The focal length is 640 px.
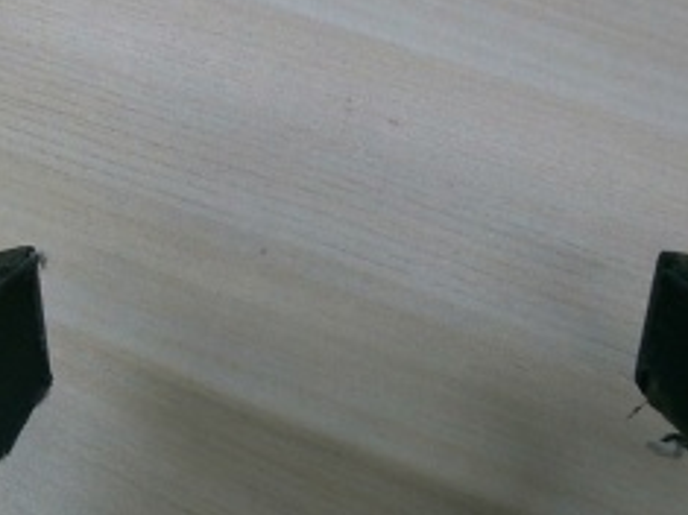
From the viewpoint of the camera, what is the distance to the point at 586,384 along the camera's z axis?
0.405 ft

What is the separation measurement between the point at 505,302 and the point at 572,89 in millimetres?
50

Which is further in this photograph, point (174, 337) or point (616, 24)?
point (616, 24)

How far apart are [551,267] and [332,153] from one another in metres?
0.049

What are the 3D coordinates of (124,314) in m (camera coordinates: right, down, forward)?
(-0.043, 0.011, 0.120)

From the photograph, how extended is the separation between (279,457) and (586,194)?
0.263 feet

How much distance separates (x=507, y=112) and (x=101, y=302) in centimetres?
9.2

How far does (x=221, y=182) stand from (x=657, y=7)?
10.5 cm

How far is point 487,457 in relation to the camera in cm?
11.9

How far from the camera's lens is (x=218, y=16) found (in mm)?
139

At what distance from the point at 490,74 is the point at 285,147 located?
4.7 cm

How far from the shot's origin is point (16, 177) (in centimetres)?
12.6

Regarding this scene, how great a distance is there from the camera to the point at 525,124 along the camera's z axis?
137 millimetres

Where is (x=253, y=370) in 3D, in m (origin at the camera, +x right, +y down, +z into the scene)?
(-0.017, 0.021, 0.120)

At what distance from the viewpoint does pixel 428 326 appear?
4.88 inches

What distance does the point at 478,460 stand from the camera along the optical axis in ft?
0.389

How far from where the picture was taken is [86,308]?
120 millimetres

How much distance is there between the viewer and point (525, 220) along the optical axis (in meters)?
0.131

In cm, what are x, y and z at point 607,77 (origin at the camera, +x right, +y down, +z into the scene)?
(5.6, -3.9, 14.1)

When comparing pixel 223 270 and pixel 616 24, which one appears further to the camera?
pixel 616 24
